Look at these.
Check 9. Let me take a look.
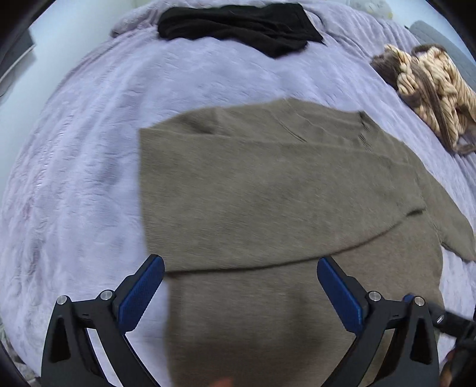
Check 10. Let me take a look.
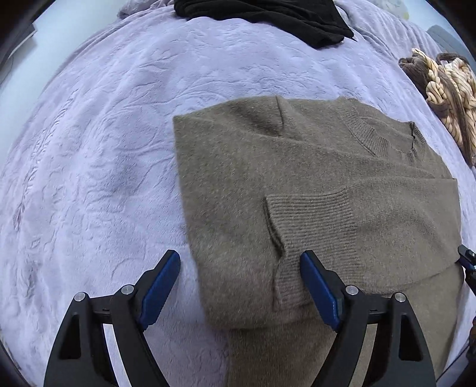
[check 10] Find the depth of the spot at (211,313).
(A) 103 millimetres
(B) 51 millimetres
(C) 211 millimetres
(A) 103 millimetres
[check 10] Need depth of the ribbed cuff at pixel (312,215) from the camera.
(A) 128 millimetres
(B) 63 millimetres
(A) 128 millimetres
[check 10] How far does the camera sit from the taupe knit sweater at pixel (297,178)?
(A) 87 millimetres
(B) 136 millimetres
(B) 136 millimetres
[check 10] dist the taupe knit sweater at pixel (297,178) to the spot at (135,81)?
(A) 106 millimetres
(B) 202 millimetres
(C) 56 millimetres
(B) 202 millimetres
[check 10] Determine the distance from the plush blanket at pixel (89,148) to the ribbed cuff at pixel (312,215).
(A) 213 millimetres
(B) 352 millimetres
(A) 213 millimetres
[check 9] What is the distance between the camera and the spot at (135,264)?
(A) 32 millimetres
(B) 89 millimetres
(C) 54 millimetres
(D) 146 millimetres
(D) 146 millimetres
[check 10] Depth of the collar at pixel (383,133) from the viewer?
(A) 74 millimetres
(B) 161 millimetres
(B) 161 millimetres
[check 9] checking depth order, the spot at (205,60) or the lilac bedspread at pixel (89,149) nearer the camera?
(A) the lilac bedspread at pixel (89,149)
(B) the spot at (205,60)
(A) the lilac bedspread at pixel (89,149)
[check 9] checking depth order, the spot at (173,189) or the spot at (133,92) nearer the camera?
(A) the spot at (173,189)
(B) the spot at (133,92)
(A) the spot at (173,189)
